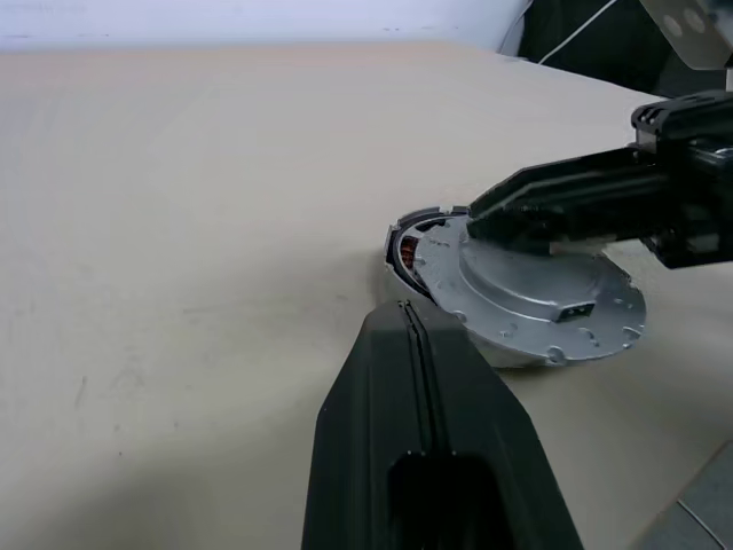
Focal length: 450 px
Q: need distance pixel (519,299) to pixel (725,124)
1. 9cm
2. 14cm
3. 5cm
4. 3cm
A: 1. 9cm
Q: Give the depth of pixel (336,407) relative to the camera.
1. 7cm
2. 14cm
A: 1. 7cm
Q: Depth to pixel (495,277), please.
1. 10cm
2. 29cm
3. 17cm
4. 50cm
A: 3. 17cm
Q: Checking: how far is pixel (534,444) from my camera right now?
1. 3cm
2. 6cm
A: 2. 6cm
